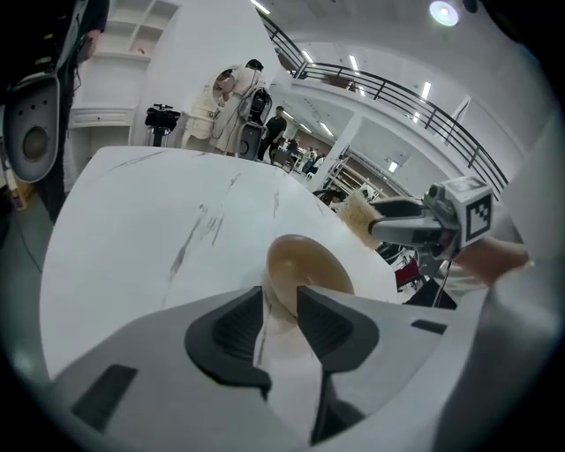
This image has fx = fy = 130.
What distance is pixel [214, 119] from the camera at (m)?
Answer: Maybe 1.257 m.
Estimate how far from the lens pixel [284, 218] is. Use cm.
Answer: I'd say 29.5 cm.
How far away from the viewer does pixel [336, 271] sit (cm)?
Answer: I'd estimate 16.9 cm.
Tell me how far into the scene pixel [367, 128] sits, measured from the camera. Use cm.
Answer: Close to 271.9 cm.
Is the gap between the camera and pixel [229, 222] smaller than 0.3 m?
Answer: Yes
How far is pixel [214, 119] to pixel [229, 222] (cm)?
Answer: About 178.1 cm, straight-line.
